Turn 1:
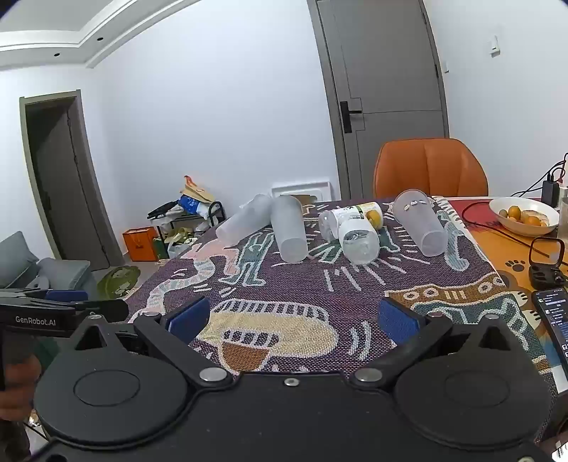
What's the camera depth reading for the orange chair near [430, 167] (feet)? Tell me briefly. The orange chair near [430, 167] sits about 3.0 feet away.
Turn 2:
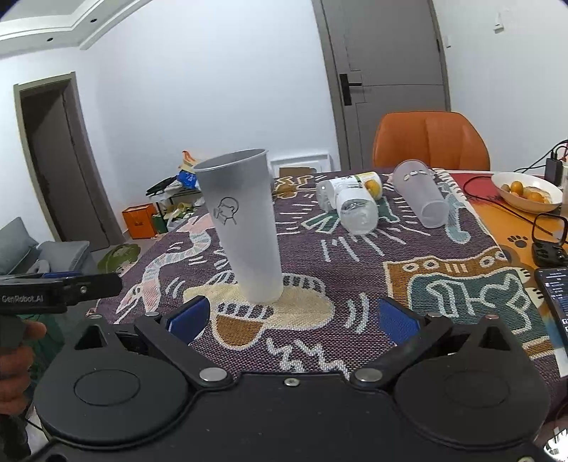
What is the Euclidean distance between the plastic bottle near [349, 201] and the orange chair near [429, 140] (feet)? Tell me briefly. approx 2.3 feet
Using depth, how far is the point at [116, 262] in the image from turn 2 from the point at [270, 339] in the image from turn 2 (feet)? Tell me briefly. About 8.3 feet apart.
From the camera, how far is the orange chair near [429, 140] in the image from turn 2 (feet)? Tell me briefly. 2.9 feet from the camera.
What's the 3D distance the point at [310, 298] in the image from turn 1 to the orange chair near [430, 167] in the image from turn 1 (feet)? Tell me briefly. Looks like 2.7 feet.
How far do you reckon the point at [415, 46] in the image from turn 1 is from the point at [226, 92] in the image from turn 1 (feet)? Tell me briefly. About 4.9 feet apart.
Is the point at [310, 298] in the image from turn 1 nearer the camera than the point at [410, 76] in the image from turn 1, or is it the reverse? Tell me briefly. the point at [310, 298] in the image from turn 1
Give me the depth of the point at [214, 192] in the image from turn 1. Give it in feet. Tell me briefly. Roughly 7.2 feet.
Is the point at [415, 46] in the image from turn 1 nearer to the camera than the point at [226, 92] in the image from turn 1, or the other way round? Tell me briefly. The nearer one is the point at [415, 46] in the image from turn 1.
